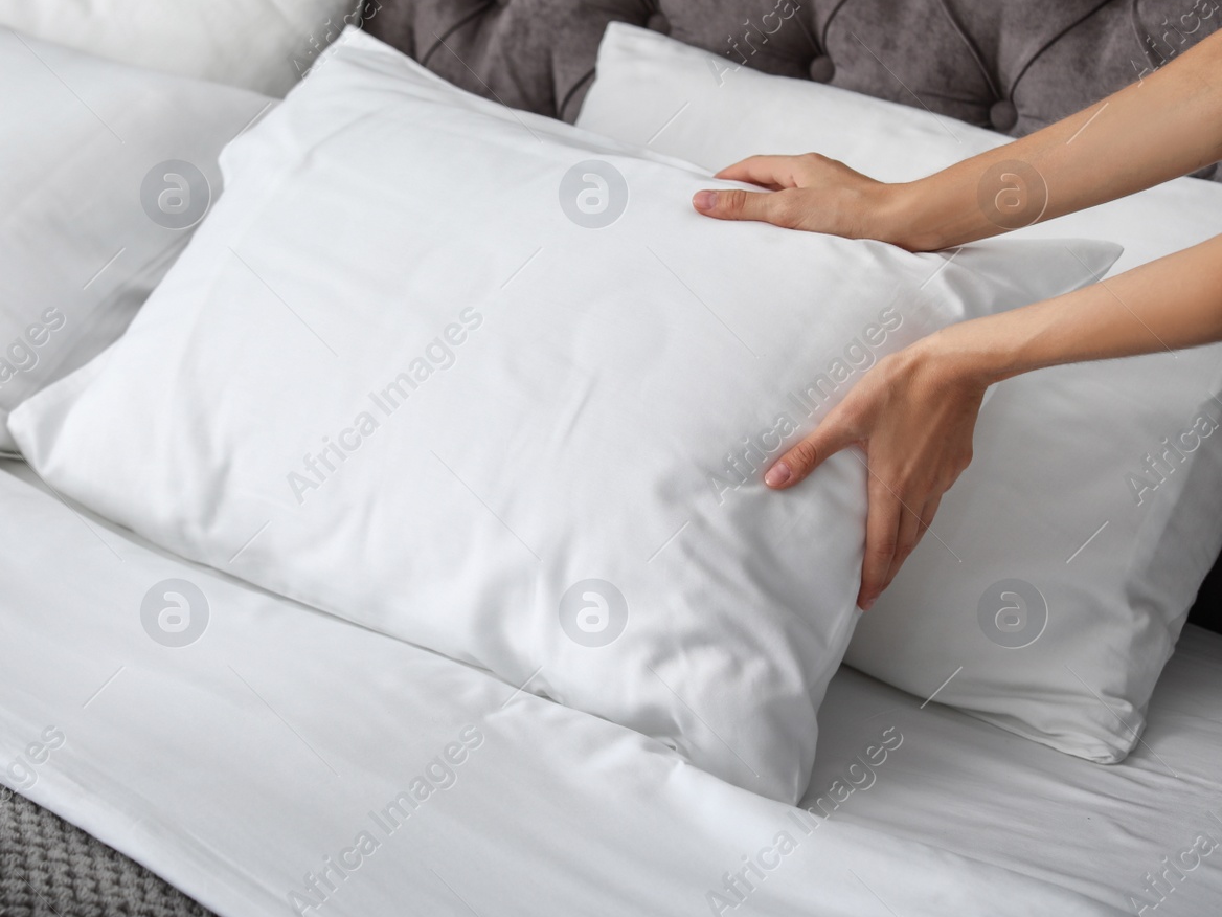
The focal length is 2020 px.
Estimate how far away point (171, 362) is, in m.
1.571
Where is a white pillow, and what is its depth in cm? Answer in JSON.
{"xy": [515, 407], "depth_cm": 142.8}
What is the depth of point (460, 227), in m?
1.519
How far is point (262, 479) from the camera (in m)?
1.504
